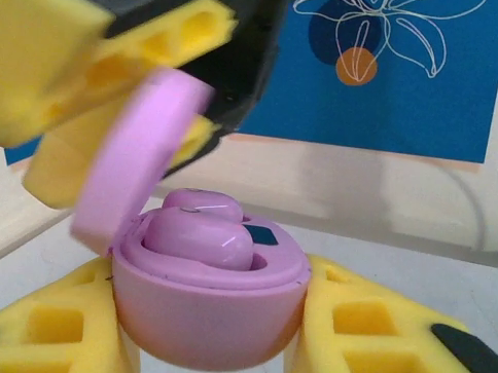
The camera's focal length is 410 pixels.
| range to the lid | 7.7 cm |
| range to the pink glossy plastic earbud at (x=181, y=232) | 7.3 cm |
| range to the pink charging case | 6.3 cm |
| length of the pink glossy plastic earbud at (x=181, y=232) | 2.0 cm |
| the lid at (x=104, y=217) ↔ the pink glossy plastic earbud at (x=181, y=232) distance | 1.5 cm |
